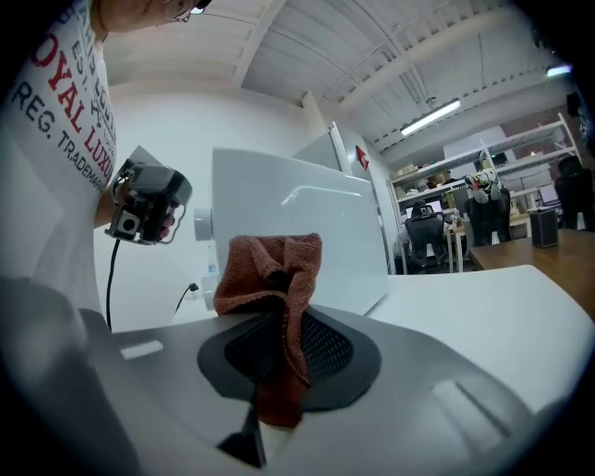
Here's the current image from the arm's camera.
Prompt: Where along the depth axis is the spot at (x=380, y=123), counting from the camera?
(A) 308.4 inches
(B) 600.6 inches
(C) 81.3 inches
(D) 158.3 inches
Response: C

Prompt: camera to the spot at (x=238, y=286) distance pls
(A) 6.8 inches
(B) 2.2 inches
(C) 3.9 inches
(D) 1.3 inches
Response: C

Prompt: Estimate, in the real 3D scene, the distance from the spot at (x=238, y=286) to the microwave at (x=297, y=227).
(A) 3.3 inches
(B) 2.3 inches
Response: A

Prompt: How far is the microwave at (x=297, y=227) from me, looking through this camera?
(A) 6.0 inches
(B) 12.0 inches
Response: A

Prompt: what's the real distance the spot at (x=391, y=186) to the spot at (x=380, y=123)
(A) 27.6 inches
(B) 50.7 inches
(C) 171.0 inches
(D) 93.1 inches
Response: B

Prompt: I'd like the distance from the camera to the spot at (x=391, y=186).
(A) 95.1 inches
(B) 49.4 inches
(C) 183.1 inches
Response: A

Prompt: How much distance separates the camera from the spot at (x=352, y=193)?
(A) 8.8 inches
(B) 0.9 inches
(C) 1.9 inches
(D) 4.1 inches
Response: A

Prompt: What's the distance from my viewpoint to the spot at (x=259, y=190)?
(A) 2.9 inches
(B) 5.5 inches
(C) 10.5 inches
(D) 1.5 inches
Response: B

